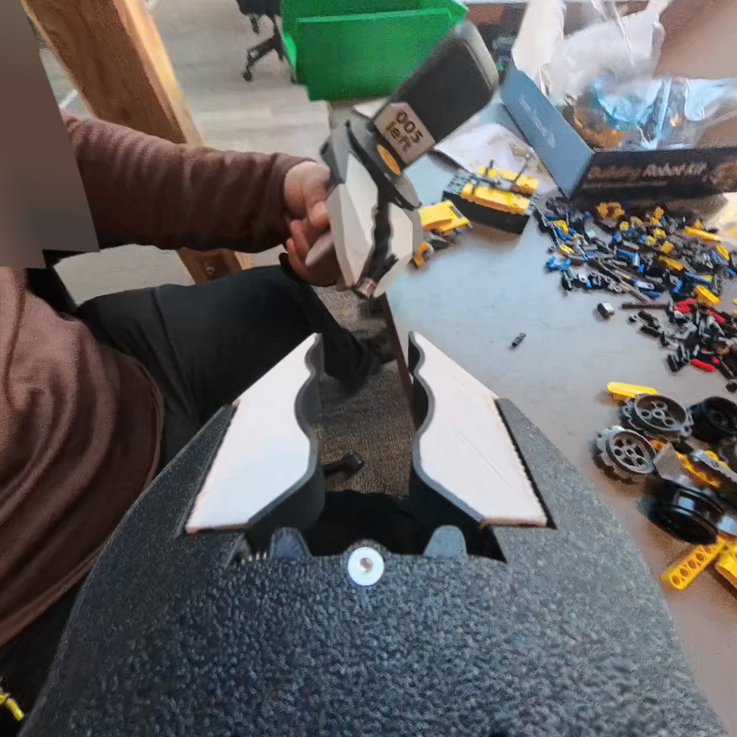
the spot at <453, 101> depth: 20.9 cm.
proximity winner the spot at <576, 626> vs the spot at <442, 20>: The spot at <576, 626>.
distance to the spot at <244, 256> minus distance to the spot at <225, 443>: 112.1 cm.
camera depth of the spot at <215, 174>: 28.5 cm.
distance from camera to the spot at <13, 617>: 22.2 cm.
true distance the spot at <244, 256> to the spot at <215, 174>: 101.0 cm.
